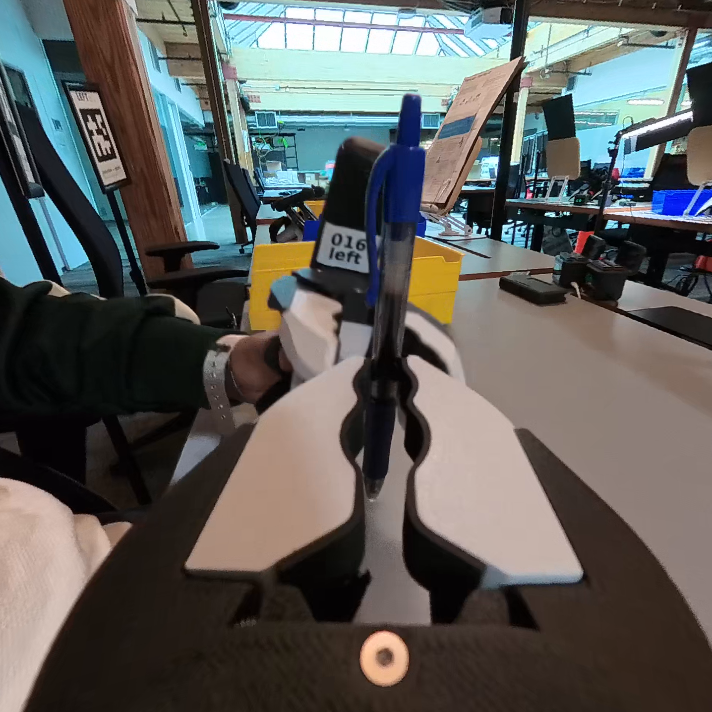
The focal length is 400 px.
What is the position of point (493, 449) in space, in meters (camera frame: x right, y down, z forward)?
(0.031, 0.021, 0.086)

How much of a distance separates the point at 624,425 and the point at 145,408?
42.6 centimetres

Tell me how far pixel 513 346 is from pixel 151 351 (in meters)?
0.411

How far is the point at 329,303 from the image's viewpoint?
222 millimetres

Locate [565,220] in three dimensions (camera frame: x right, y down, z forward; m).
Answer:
(1.345, -0.863, 2.528)

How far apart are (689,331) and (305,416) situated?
25.21 inches

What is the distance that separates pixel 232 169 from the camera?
2428 mm

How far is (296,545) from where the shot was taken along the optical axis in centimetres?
6.7

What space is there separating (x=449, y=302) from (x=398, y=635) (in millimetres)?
547

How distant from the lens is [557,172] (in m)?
2.650

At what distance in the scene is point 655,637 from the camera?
51 millimetres

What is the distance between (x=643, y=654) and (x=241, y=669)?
0.176 feet

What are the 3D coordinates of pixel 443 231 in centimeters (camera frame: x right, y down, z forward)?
(31.5, -43.9, 143.7)

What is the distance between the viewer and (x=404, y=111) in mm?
106

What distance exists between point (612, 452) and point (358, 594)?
0.234 m

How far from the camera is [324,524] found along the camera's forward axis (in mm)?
71

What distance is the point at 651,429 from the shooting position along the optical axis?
32.9 cm

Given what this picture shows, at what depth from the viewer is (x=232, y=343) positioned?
0.328m
